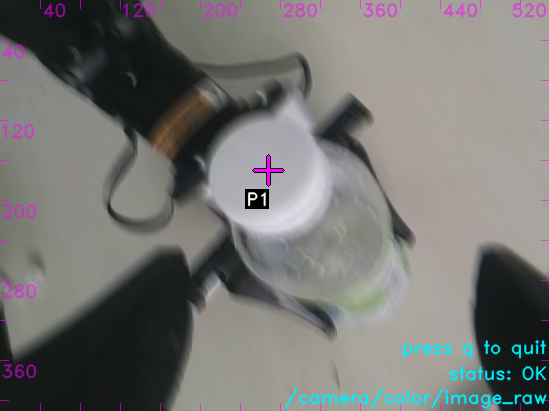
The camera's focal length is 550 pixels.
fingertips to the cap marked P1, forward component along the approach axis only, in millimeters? 66 mm
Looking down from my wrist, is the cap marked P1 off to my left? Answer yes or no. yes
